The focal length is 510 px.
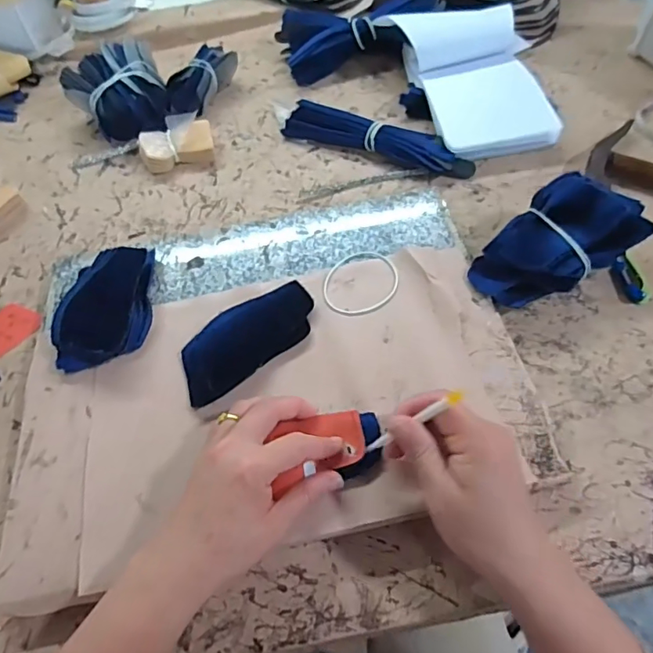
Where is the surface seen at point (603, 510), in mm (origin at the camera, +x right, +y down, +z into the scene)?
(195, 128, 372)

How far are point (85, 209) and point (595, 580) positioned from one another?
58.1 cm

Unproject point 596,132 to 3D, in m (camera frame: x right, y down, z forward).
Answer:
(0.308, -0.223, 0.563)

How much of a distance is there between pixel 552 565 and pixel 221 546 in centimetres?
19.2

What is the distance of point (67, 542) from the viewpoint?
0.371 meters

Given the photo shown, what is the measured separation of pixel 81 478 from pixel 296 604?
180 mm

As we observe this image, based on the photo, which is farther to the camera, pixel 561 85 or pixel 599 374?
pixel 561 85

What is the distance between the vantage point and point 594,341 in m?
0.438

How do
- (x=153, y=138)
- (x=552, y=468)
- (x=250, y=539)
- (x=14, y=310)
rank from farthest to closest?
(x=153, y=138), (x=14, y=310), (x=552, y=468), (x=250, y=539)

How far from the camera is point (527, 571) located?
29.6 cm

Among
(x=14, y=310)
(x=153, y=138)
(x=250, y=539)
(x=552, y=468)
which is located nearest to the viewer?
(x=250, y=539)

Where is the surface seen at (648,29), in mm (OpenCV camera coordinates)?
(389, -359, 582)

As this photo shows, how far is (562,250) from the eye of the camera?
43.5cm

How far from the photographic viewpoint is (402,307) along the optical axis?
1.451ft

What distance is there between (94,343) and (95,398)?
1.77 inches

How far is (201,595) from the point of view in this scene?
31.5cm

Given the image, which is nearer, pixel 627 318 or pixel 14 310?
pixel 627 318

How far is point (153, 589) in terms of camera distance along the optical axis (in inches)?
12.16

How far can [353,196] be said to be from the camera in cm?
54.4

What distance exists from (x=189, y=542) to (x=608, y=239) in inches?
15.77

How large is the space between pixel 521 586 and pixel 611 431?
16.4cm

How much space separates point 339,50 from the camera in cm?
63.7
